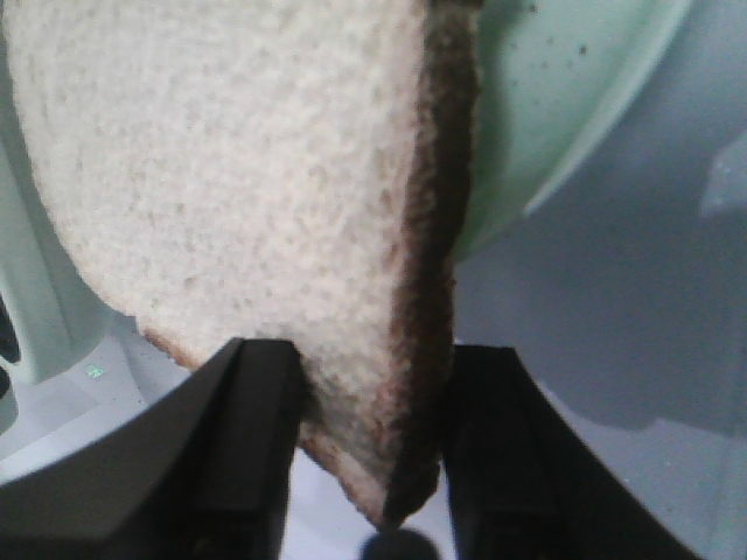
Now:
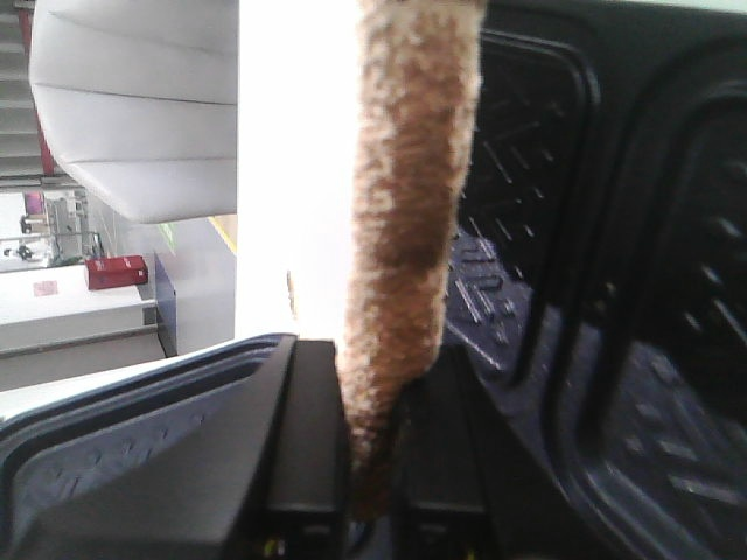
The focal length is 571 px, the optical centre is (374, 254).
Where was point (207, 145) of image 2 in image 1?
out of view
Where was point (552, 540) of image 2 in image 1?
on the gripper
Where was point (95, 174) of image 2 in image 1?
out of view
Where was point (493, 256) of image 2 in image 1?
out of view
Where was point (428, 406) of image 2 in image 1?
on the gripper
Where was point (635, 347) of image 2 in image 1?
out of view
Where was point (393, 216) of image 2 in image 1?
moved
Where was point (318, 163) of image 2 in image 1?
out of view
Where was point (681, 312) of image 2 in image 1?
out of view
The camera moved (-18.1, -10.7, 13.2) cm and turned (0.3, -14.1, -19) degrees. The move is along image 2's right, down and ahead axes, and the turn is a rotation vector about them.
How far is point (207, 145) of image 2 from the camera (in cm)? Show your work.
Match in image 1: out of view, so can't triangulate
Depth by eye ~ 125.6 cm
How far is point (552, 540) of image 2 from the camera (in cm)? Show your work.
Match in image 1: it moves with the camera, so can't triangulate
Depth by eye ~ 6.7 cm
